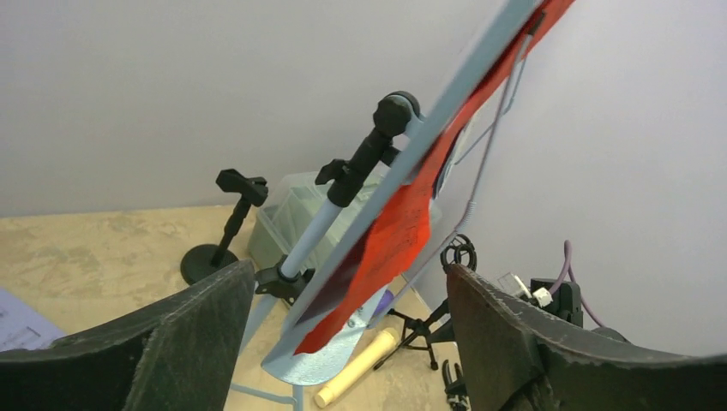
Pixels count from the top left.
Of point (x=617, y=73) and point (x=121, y=283), the shallower in depth is point (x=121, y=283).
Of point (x=155, y=221) and point (x=471, y=353), the shallower in depth is point (x=471, y=353).
Of point (x=266, y=390) and point (x=361, y=97), the shallower in depth is point (x=266, y=390).
